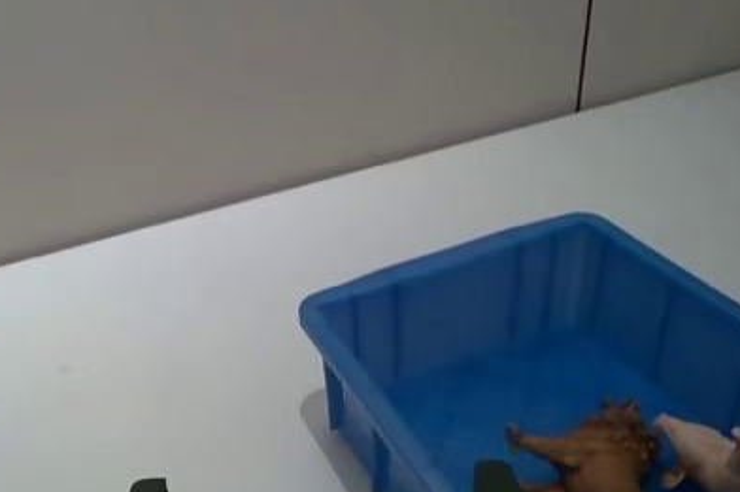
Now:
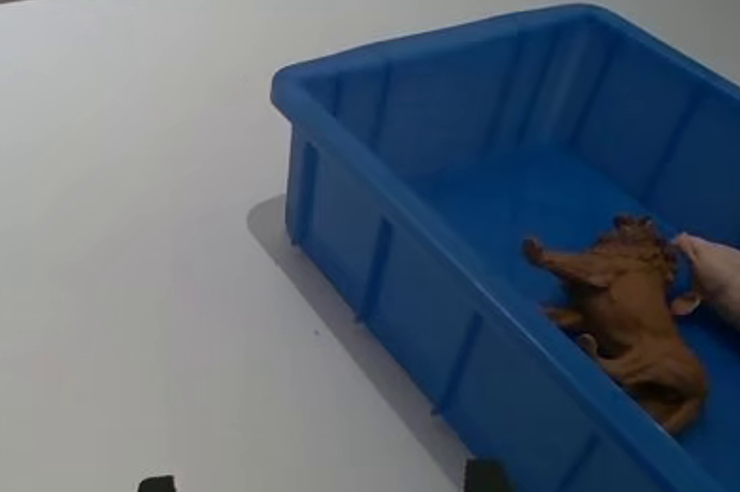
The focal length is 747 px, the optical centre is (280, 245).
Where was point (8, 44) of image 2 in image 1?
[136, 265]
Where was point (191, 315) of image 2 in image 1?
[246, 489]
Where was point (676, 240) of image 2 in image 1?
[657, 420]
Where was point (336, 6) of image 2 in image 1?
[403, 207]
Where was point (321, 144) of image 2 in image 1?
[330, 358]
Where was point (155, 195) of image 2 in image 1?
[231, 388]
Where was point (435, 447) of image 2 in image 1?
out of view
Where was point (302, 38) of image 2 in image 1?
[369, 240]
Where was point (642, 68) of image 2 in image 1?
[630, 266]
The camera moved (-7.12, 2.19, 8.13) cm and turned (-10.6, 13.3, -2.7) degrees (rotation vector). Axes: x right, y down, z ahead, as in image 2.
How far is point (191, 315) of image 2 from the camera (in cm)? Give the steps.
In image 1: (246, 489)
Lens distortion: small
With the camera's turn undone = (246, 489) rotated by (10.6, -13.3, 2.7) degrees = (64, 343)
Parallax in x = 64 − 191 = -127 px
Pixels from centre = 64 − 280 = -216 px
Depth = (focal length × move right − pixels from centre × move ahead) / parallax = (747 × (-7.12) − (-216) × 8.13) / (-127) = (-5318.64 − (-1756.08)) / (-127) = -3562.56 / (-127) = 28.1 cm
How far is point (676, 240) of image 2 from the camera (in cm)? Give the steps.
In image 1: (657, 420)
Lens distortion: small
With the camera's turn undone = (657, 420) rotated by (10.6, -13.3, 2.7) degrees = (448, 282)
Parallax in x = 448 − 676 = -228 px
Pixels from centre = 448 − 280 = 168 px
Depth = (focal length × move right − pixels from centre × move ahead) / parallax = (747 × (-7.12) − 168 × 8.13) / (-228) = (-5318.64 − 1365.84) / (-228) = -6684.48 / (-228) = 29.3 cm
